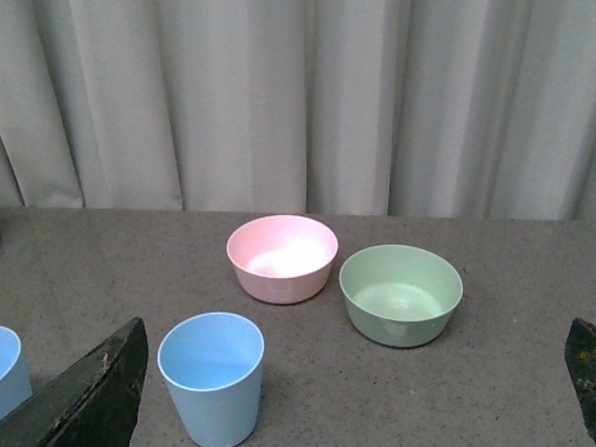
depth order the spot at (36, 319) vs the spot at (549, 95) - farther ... the spot at (549, 95)
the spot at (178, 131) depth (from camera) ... 664 mm
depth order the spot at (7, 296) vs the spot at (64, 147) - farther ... the spot at (64, 147)
